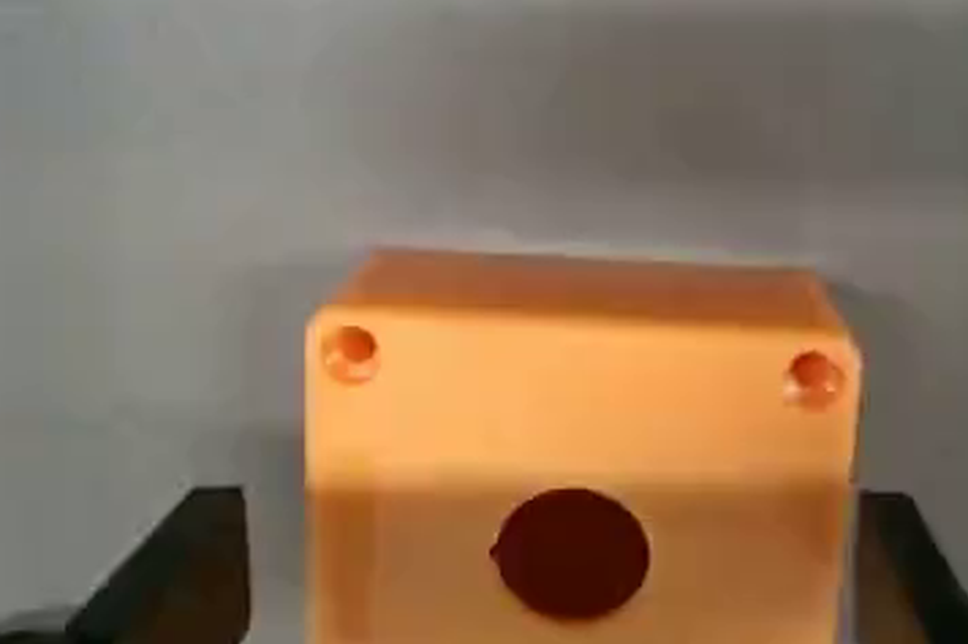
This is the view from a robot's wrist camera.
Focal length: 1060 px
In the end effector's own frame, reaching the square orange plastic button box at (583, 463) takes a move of 0.2in right, 0.4in up and 0.3in back.
